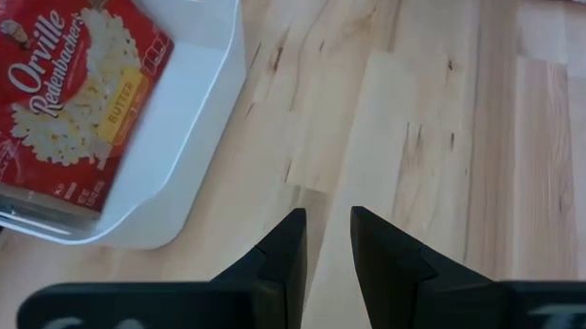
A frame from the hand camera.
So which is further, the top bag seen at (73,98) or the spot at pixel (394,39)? the spot at pixel (394,39)
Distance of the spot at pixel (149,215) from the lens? about 17.3 cm
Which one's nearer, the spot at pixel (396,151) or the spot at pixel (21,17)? the spot at pixel (21,17)
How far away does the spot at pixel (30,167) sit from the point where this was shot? about 18.4 cm
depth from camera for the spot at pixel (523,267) about 20.9 cm
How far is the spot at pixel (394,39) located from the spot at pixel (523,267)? about 21.9 cm
